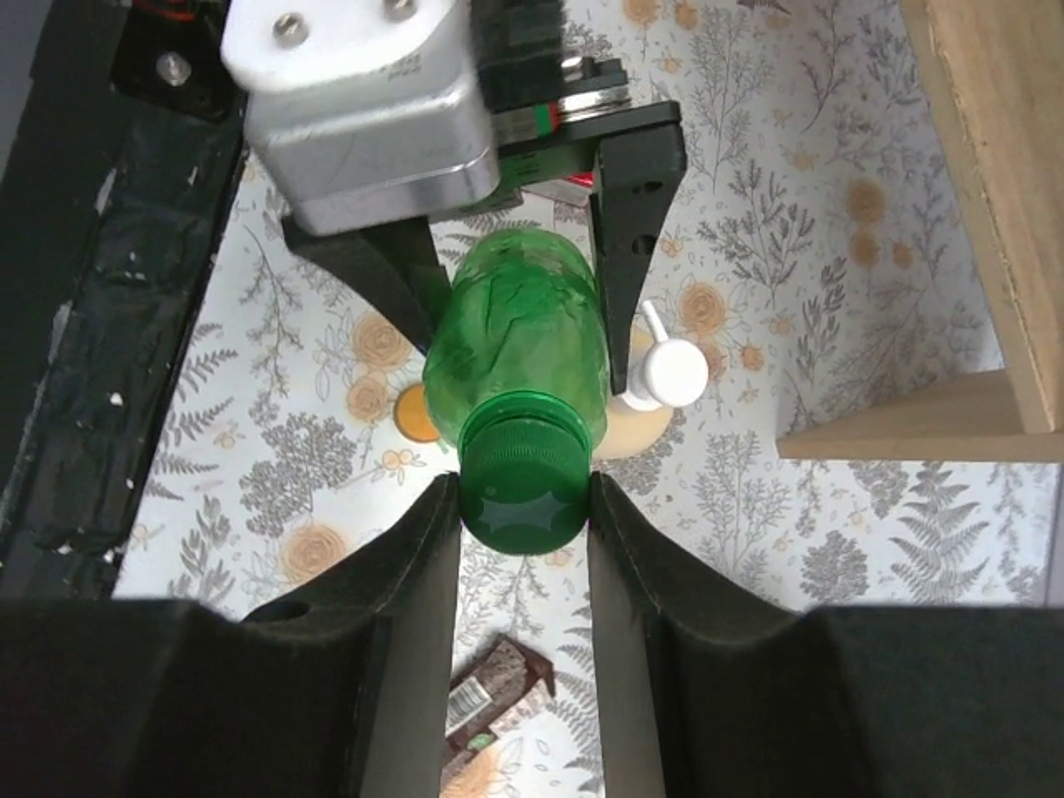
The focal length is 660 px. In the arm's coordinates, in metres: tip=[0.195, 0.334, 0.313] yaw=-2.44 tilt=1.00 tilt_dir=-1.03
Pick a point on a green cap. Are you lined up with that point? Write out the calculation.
Green cap: at (526, 441)
Where the gripper would land if lowered vertically: (526, 490)
Error right in the image ≈ -0.003 m
Error up in the image ≈ 0.010 m
Image right, in the arm's axes = (cos(yaw), sin(yaw)) = (cos(-2.44), sin(-2.44)) = (-0.764, -0.645)
Image up, in the arm's axes = (-sin(yaw), cos(yaw)) = (0.645, -0.764)
Move = error right * image right + error up * image up = -0.003 * (-0.764, -0.645) + 0.010 * (0.645, -0.764) = (0.009, -0.006) m
New position = tip + move = (0.195, 0.334) + (0.009, -0.006) = (0.204, 0.328) m
Length of the move = sqrt(0.009^2 + (-0.006)^2) = 0.011 m
Lined up (within 0.02 m)? 0.011 < 0.02, so yes
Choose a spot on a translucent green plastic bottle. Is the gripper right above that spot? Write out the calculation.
Translucent green plastic bottle: at (516, 366)
Where the gripper would land if lowered vertically: (526, 490)
Error right in the image ≈ 0.002 m
Error up in the image ≈ 0.031 m
Image right, in the arm's axes = (cos(yaw), sin(yaw)) = (cos(-2.44), sin(-2.44)) = (-0.764, -0.645)
Image up, in the arm's axes = (-sin(yaw), cos(yaw)) = (0.645, -0.764)
Move = error right * image right + error up * image up = 0.002 * (-0.764, -0.645) + 0.031 * (0.645, -0.764) = (0.018, -0.025) m
New position = tip + move = (0.195, 0.334) + (0.018, -0.025) = (0.213, 0.309) m
Length of the move = sqrt(0.018^2 + (-0.025)^2) = 0.031 m
Lined up (within 0.02 m)? 0.031 >= 0.02, so no
